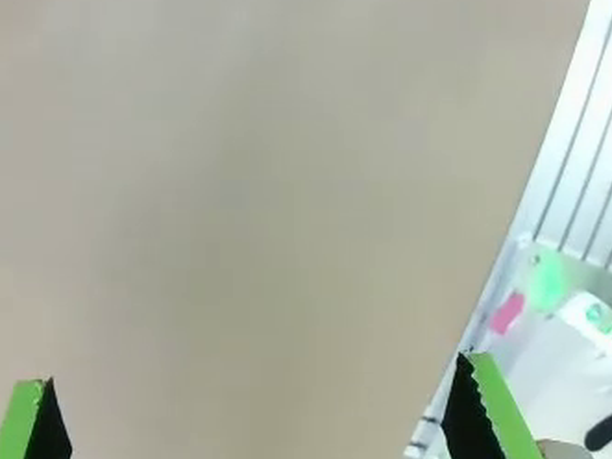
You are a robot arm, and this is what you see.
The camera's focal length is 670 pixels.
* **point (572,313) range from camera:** 581 mm
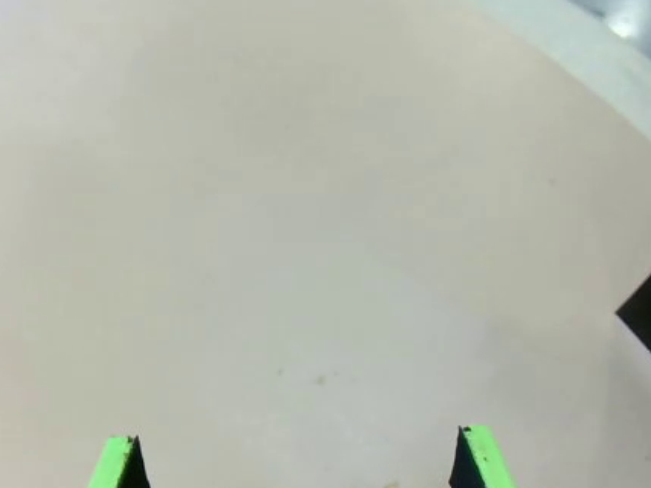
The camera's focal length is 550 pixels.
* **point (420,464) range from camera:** 302 mm
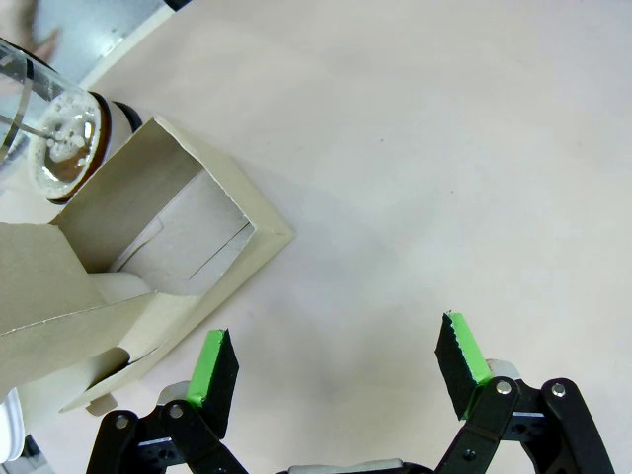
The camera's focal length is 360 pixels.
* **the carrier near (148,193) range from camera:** 222 mm
